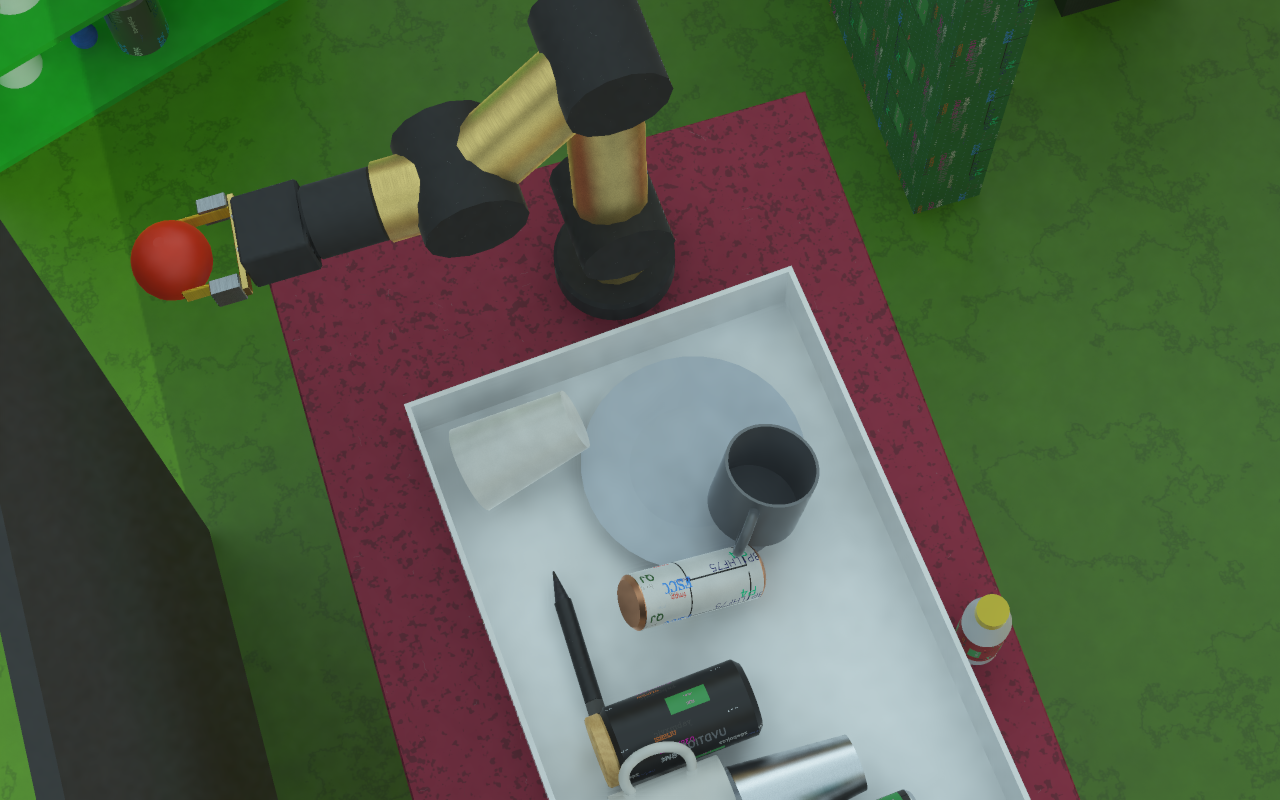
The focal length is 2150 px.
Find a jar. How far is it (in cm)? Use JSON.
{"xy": [678, 716], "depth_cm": 194.3}
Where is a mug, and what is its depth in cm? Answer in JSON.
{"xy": [762, 486], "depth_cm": 206.8}
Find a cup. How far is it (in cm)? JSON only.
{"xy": [801, 773], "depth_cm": 192.7}
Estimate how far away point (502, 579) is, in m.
2.067
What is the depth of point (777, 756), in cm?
194.5
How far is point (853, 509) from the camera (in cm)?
208.8
